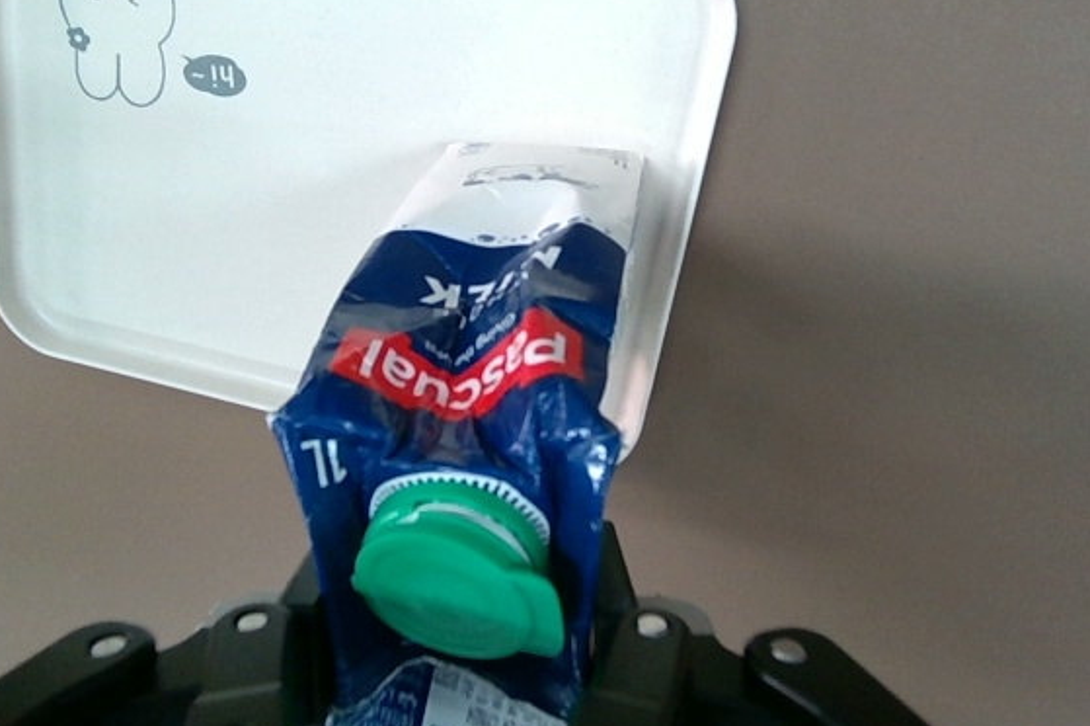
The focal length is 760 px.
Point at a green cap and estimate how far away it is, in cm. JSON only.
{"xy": [451, 568], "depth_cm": 11.1}
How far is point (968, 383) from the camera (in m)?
0.294
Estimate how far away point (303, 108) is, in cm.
31.3
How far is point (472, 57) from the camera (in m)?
0.295
